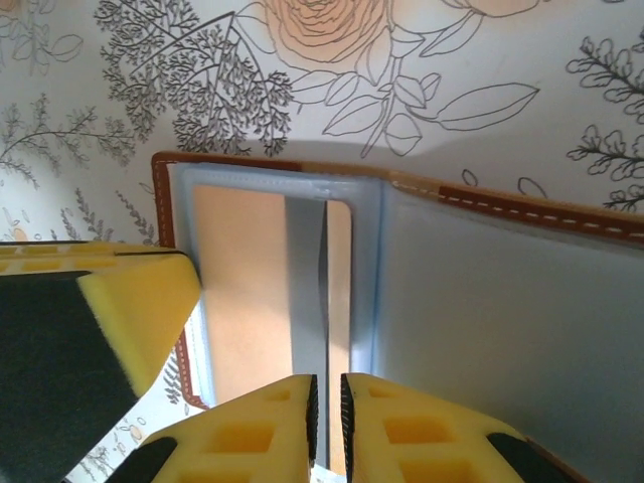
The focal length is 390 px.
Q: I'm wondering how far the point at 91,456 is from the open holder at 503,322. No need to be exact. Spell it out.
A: two hundred seventy-nine millimetres
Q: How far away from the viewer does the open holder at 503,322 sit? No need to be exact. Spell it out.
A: ninety millimetres
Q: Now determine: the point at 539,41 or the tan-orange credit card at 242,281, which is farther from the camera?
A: the tan-orange credit card at 242,281
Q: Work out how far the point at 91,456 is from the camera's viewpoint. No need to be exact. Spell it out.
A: two hundred fifty-two millimetres
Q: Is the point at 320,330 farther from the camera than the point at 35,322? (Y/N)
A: Y
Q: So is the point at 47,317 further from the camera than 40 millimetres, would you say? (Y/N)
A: Y
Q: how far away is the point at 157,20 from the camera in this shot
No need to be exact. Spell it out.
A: one hundred twenty-one millimetres
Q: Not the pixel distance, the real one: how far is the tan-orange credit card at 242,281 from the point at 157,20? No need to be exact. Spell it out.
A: eighty-five millimetres
